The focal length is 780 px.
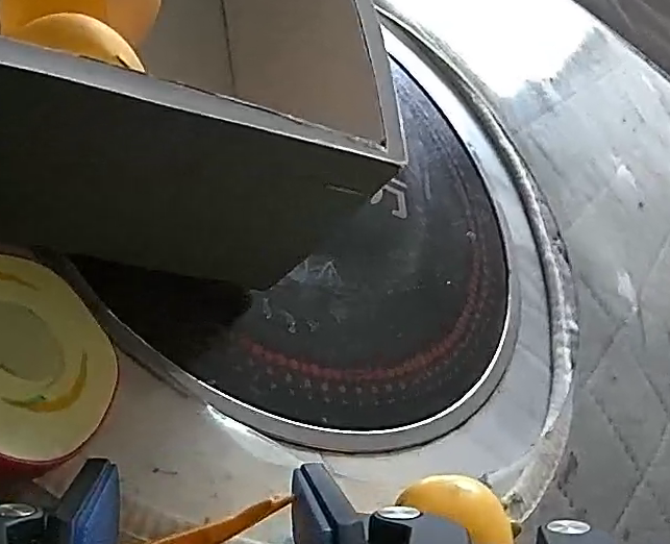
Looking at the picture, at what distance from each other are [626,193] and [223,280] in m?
0.331

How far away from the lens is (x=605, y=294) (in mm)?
383

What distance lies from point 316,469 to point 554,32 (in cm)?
49.5

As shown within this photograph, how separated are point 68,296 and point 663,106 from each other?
1.962 ft

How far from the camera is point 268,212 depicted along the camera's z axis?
0.201 metres

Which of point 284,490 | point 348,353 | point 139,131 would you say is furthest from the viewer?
point 348,353

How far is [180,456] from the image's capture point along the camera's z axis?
19.7 cm

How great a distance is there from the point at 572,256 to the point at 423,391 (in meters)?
0.151

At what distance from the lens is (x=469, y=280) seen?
0.318 meters

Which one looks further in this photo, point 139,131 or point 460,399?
point 460,399

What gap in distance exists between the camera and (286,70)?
0.823 ft

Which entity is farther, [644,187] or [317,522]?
[644,187]

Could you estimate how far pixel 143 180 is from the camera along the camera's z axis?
180mm

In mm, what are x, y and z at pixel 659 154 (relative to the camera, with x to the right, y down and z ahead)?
(250, -89, 552)

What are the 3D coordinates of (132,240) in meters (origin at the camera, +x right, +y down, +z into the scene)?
(-0.054, -0.009, 0.202)

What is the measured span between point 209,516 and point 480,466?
0.369 ft

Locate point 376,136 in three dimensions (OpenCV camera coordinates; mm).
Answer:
(11, -35, 201)

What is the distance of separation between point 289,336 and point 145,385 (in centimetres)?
5.6

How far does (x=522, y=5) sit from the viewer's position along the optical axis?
1.756 feet

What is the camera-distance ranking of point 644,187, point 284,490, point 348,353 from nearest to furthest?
point 284,490 < point 348,353 < point 644,187

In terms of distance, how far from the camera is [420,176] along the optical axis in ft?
1.100

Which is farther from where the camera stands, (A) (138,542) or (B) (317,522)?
(A) (138,542)

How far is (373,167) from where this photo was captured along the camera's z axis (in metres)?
0.193
